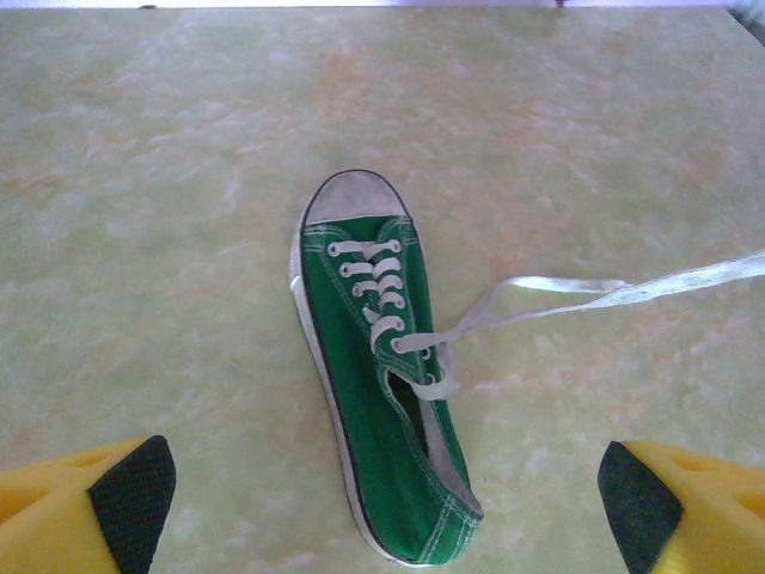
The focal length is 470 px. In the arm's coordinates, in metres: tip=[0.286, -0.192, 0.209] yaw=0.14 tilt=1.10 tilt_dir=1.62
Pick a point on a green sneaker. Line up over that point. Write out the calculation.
Green sneaker: pixel (356, 263)
Spot straight below the gripper: (327, 532)
Error right in the image ≈ 0.004 m
Error up in the image ≈ 0.150 m
Image right, in the arm's axes = (cos(yaw), sin(yaw)) = (cos(0.14), sin(0.14)) = (0.990, 0.140)
Image up, in the arm's axes = (-sin(yaw), cos(yaw)) = (-0.140, 0.990)
Move = error right × image right + error up × image up = 0.004 × (0.990, 0.140) + 0.150 × (-0.140, 0.990) = (-0.017, 0.149) m
Target = tip + move = (0.286, -0.192) + (-0.017, 0.149) = (0.269, -0.043) m
Length of the move = √((-0.017)² + 0.149²) = 0.150 m
Lined up before the move (within 0.02 m)? 0.150 ≥ 0.02, so no
